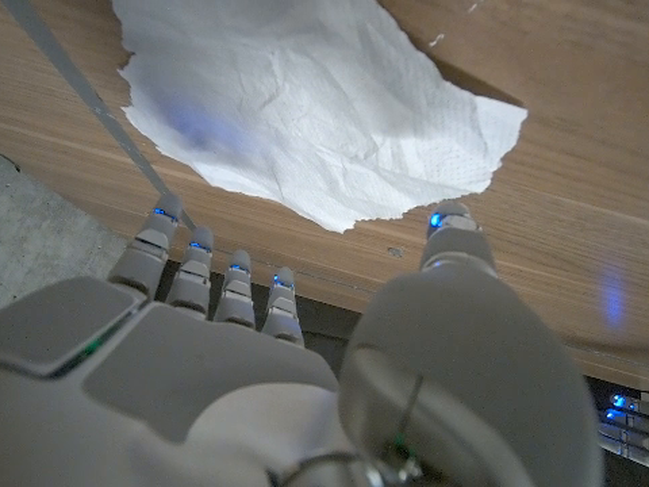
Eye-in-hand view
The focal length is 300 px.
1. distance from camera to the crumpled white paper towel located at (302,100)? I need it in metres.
Around 0.160 metres.
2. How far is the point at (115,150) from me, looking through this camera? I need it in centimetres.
It's about 26.2 centimetres away.
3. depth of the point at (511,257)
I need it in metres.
Its depth is about 0.288 metres.
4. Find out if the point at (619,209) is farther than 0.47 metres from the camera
No
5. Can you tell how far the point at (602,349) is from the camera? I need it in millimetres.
About 523 millimetres.
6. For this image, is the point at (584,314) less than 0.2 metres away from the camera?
No
